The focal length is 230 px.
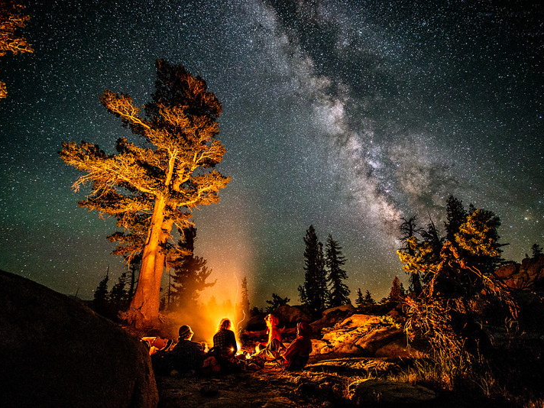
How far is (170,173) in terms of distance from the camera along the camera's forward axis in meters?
13.3

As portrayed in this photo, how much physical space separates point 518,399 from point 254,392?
14.0ft

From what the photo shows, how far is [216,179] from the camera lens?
1361 centimetres

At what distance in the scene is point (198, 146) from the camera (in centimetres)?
1345

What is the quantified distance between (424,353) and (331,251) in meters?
33.8

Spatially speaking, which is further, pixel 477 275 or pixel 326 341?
pixel 326 341

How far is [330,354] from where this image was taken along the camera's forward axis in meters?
10.5

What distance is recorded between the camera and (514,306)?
468 centimetres

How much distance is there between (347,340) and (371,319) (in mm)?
2412

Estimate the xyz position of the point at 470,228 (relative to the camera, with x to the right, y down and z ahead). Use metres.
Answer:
(19.83, 2.44, 23.67)

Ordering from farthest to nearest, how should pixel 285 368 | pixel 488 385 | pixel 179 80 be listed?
pixel 179 80 → pixel 285 368 → pixel 488 385

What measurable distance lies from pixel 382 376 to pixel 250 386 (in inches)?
118

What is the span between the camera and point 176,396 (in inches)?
160

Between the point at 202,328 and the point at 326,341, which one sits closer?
the point at 326,341

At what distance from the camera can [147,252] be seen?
464 inches

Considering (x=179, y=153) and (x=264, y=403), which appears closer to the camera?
(x=264, y=403)

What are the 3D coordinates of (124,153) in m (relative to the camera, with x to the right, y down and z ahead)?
(-7.74, -2.68, 11.65)

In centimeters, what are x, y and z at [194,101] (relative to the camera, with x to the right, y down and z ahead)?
(-521, -684, 1491)

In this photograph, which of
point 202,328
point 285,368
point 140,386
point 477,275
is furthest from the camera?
point 202,328

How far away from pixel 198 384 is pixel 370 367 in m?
4.33

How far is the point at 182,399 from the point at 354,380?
3.42 metres

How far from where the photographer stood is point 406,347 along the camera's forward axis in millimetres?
8170

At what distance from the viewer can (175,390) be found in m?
4.45
